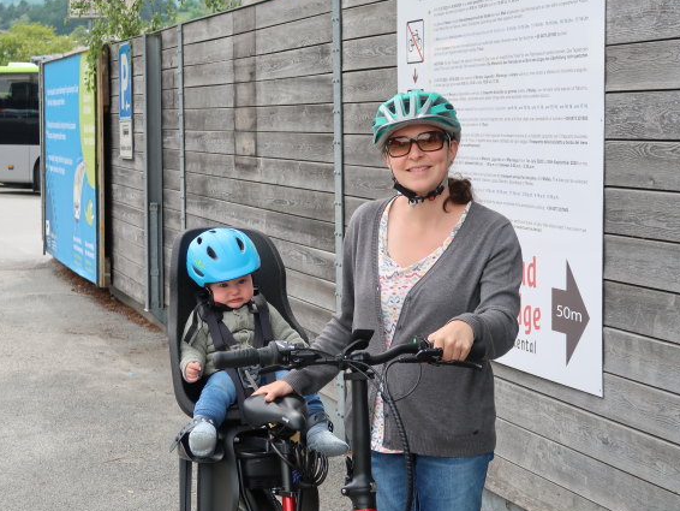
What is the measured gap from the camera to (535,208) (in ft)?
15.6

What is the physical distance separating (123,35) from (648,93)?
9013 millimetres

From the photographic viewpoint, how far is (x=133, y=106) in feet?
36.4

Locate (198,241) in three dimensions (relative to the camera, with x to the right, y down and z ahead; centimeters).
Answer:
(-48, -5, 426)

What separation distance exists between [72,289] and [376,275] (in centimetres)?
1091

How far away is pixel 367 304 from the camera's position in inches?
123

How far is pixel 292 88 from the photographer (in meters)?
7.41

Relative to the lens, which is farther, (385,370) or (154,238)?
(154,238)

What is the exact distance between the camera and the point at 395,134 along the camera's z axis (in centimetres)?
307

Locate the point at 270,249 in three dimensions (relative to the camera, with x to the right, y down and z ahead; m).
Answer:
(-0.25, -0.02, 4.63)

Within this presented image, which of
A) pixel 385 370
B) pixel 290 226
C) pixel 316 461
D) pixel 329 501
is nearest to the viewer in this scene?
pixel 385 370

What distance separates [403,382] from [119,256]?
947cm

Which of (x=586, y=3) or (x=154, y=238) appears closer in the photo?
(x=586, y=3)

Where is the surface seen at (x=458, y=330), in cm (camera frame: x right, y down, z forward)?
(25, 16, 267)

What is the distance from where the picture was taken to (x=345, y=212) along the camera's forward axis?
21.9ft

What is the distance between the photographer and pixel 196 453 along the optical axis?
399cm

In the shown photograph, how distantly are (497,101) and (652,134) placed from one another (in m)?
0.99

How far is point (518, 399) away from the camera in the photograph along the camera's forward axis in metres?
5.05

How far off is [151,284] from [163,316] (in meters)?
0.31

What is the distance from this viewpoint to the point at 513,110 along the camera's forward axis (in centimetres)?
489

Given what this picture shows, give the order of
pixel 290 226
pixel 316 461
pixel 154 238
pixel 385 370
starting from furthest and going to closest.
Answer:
pixel 154 238
pixel 290 226
pixel 316 461
pixel 385 370

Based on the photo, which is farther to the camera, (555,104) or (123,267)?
(123,267)

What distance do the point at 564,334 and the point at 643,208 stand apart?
2.20 ft
